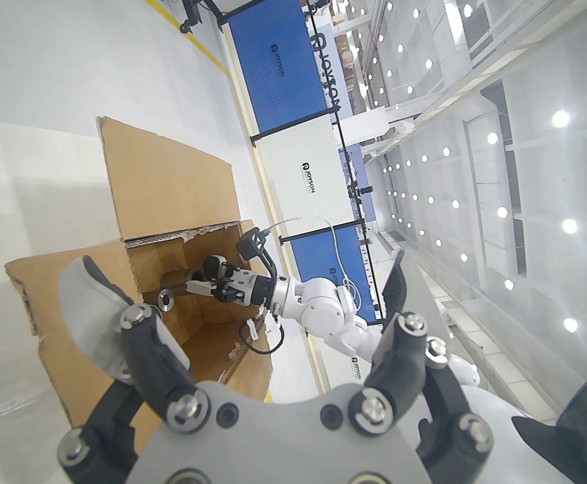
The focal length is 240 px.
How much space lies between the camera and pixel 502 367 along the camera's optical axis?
457.3 centimetres

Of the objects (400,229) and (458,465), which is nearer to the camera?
(458,465)

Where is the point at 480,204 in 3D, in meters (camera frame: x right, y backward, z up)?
(4.027, -5.290, 0.817)

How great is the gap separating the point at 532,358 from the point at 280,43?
6547 mm

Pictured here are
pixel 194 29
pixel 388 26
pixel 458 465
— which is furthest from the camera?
pixel 388 26

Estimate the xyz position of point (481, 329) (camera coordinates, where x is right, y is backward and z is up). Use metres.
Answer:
(4.229, -5.454, -1.956)

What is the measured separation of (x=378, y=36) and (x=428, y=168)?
3710mm

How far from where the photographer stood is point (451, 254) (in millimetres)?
6481

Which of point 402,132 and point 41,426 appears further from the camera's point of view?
point 402,132

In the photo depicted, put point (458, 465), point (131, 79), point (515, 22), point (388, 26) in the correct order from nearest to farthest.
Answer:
point (458, 465) → point (131, 79) → point (515, 22) → point (388, 26)

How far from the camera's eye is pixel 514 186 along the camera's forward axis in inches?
174.61

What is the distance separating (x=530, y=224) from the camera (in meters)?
4.26

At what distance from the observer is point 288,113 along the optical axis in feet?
9.65

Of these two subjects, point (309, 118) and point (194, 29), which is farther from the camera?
point (309, 118)

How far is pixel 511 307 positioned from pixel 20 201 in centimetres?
678.4

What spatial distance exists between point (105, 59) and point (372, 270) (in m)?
3.22

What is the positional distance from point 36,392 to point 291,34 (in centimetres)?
357.4

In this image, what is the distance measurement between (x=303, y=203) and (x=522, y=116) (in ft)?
13.53

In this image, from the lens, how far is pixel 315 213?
3.18m

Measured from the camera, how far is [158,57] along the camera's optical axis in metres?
1.58

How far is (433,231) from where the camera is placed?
6.93m

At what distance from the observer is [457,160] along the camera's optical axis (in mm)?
5600

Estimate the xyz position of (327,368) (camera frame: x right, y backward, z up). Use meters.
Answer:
(0.522, -3.675, -1.925)
